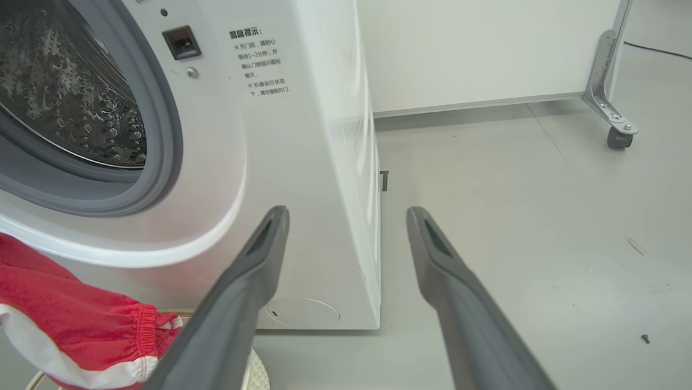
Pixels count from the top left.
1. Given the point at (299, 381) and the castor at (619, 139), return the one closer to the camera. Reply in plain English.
The point at (299, 381) is closer.
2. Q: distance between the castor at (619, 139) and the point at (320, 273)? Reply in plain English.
Looks like 75.6 cm.
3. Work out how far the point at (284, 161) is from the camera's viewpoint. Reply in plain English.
The depth is 24.4 cm.
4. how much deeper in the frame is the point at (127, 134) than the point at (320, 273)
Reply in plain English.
Around 18.3 cm, I think.
